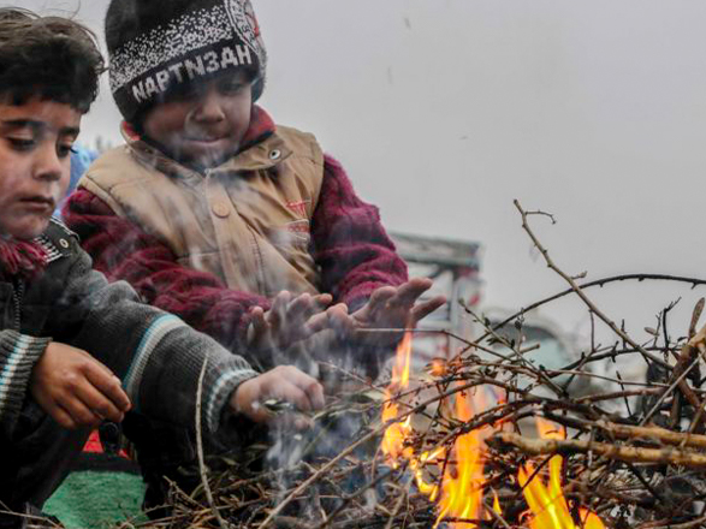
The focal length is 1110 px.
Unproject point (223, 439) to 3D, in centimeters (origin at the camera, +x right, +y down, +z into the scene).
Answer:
(-34, 46, 294)

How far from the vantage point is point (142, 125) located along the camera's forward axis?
11.8 ft

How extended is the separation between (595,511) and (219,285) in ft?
5.12

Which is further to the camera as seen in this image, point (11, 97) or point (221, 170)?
point (221, 170)

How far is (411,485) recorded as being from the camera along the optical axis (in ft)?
8.18

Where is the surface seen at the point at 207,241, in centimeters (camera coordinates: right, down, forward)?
(-45, -7, 343)

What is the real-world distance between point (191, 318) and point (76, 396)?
31.8 inches

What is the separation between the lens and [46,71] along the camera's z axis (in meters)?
2.92

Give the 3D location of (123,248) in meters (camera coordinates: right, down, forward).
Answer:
(-0.70, -0.05, 3.36)

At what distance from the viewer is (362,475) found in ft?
8.53

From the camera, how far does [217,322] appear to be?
10.4 ft

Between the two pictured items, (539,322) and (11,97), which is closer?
(11,97)

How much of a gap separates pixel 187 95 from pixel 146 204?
384mm

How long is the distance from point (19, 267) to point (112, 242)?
0.56 metres

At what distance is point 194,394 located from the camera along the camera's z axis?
2.92 m

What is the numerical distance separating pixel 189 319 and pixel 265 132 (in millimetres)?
756

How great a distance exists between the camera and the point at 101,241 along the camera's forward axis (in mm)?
3384

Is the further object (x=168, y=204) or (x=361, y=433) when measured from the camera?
(x=168, y=204)

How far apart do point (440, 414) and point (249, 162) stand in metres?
1.57

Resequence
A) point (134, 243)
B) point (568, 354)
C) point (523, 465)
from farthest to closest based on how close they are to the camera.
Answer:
1. point (568, 354)
2. point (134, 243)
3. point (523, 465)

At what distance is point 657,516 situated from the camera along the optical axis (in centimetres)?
218

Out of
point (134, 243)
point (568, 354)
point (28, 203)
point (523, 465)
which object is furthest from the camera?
point (568, 354)

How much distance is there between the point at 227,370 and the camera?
2.88m
